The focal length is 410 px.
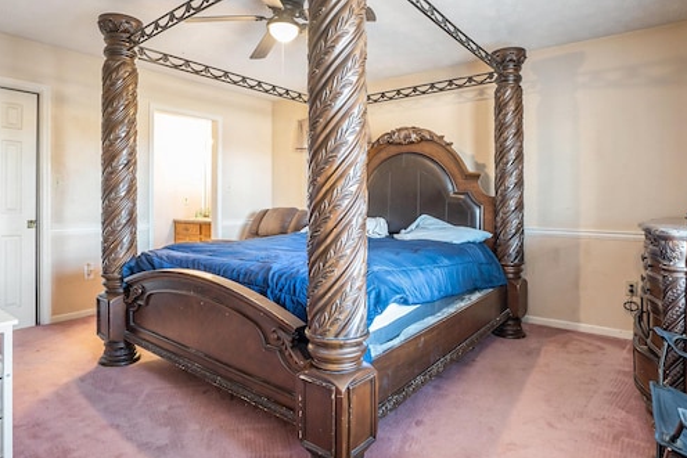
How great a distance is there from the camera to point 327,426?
1.60 metres

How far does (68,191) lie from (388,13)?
3375 mm

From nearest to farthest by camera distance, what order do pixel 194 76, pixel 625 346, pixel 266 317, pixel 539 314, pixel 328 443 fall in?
1. pixel 328 443
2. pixel 266 317
3. pixel 625 346
4. pixel 539 314
5. pixel 194 76

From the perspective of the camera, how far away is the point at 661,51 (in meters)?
3.20

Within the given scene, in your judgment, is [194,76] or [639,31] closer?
[639,31]

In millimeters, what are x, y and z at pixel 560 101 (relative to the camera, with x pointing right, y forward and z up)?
(1974, 3664, 1165)

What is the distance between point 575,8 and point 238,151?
13.1 ft

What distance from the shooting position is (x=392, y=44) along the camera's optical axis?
3.67m

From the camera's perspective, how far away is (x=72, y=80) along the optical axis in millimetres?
3880

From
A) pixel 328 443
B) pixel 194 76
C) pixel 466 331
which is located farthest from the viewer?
pixel 194 76

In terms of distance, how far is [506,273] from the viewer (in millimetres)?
3529

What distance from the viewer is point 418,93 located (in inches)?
159

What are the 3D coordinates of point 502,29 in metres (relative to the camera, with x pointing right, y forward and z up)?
(1.32, 3.30, 1.66)

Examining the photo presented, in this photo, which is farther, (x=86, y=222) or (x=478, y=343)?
(x=86, y=222)

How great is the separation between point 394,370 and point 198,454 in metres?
0.98

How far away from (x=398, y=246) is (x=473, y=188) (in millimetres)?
1203

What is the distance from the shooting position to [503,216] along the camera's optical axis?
3.48 m

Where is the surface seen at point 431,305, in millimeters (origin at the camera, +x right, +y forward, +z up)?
(525, 2480, -449)

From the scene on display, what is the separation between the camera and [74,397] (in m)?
2.47

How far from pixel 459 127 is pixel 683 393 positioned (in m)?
3.08

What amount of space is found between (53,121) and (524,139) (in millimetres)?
4413

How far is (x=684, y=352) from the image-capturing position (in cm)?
179

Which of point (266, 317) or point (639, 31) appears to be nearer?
point (266, 317)
